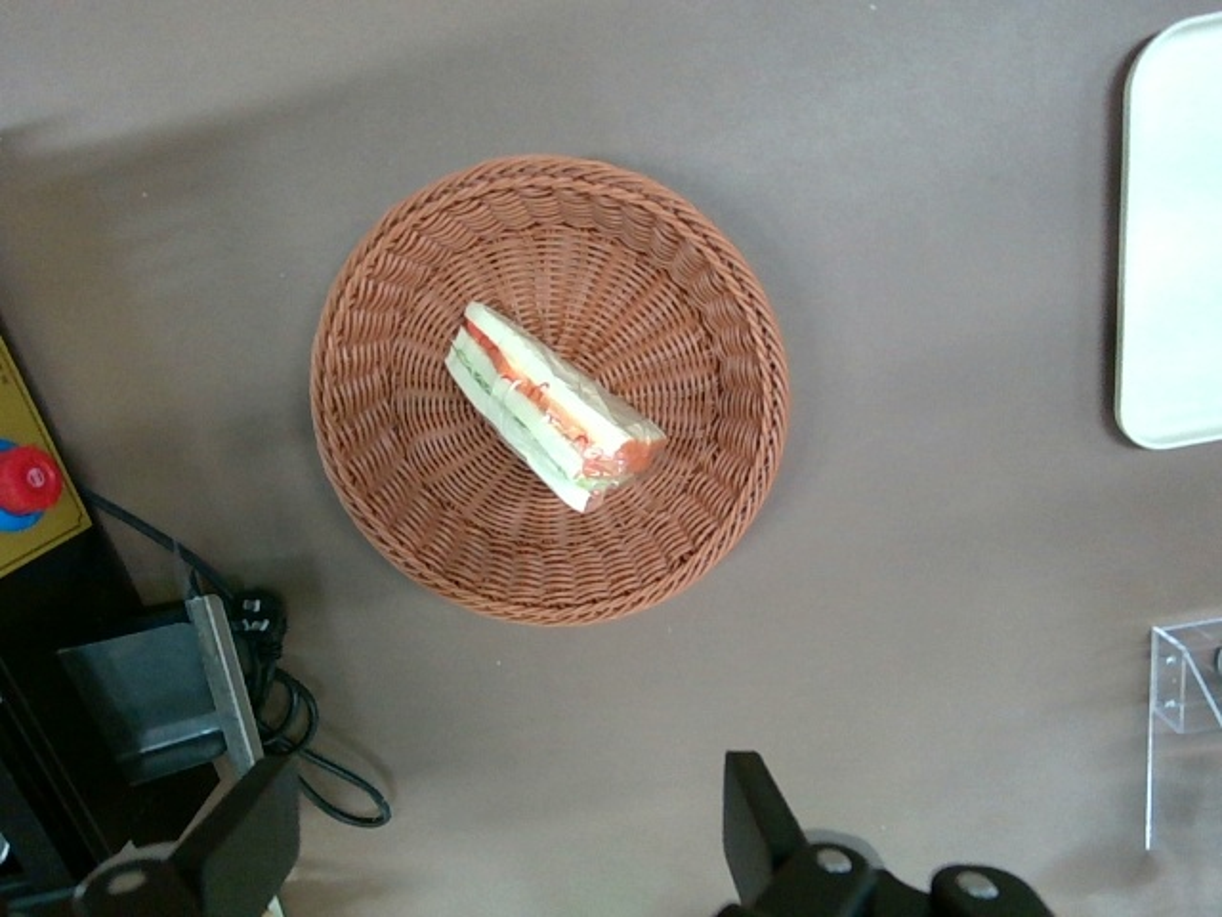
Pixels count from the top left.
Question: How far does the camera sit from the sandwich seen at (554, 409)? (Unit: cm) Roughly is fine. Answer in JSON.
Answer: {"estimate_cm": 41}

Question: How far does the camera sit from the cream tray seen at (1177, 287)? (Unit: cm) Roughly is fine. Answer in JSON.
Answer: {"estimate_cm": 48}

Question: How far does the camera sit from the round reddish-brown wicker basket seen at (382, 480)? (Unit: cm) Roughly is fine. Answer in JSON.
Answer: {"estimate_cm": 49}

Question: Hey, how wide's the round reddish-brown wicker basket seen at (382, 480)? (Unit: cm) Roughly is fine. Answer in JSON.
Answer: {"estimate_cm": 29}

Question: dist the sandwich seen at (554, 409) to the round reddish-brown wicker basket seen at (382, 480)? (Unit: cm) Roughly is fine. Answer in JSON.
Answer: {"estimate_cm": 15}

